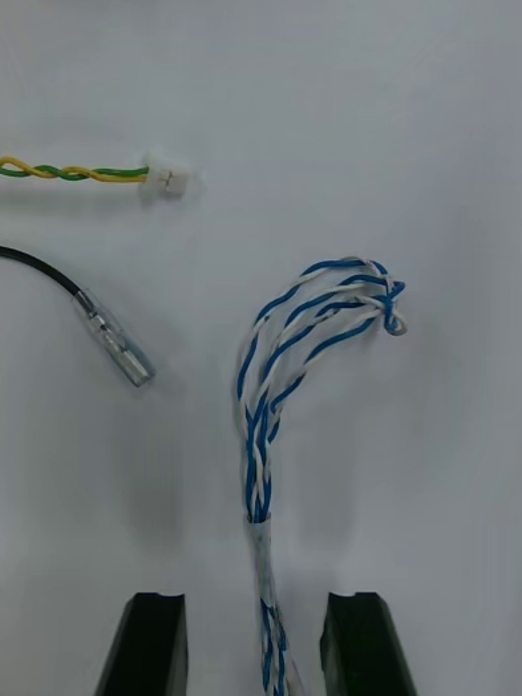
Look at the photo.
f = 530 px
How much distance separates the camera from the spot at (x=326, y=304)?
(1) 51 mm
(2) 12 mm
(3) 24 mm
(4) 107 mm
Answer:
(4) 107 mm
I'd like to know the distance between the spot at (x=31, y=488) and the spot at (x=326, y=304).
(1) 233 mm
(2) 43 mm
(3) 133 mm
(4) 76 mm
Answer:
(4) 76 mm
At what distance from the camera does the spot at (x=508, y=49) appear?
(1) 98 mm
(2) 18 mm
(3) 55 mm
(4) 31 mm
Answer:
(1) 98 mm
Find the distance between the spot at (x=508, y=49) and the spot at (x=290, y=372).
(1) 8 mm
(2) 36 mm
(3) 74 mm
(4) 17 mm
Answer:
(3) 74 mm
